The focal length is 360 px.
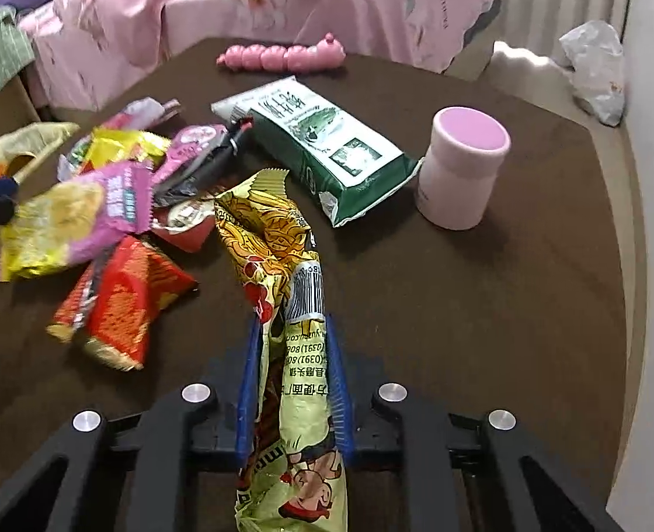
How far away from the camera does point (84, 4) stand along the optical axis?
1.528 ft

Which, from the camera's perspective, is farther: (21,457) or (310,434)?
(21,457)

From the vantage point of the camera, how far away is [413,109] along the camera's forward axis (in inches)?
12.33

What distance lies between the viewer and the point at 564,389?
16.9 cm

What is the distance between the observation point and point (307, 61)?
33.8 cm

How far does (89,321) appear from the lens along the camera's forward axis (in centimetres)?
16.4

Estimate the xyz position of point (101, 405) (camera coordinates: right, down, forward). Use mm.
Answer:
(-120, 79, 158)

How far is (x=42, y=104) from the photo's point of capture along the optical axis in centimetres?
126.5

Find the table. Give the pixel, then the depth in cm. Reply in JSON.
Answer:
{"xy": [496, 310], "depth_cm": 19.9}

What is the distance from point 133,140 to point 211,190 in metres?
0.108

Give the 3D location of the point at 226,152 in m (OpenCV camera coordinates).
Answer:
(-0.065, -0.073, 0.220)

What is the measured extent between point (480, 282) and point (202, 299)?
0.550 ft

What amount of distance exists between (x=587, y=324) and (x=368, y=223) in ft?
0.547

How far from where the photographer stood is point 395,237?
22.8 centimetres

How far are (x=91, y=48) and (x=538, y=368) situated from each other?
1.167 metres

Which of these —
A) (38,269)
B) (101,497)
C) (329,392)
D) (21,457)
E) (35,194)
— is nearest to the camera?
(101,497)

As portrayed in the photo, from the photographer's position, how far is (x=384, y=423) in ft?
0.252

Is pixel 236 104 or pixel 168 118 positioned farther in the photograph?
pixel 168 118

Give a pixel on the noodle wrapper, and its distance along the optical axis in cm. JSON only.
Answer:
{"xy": [291, 403], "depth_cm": 10.0}
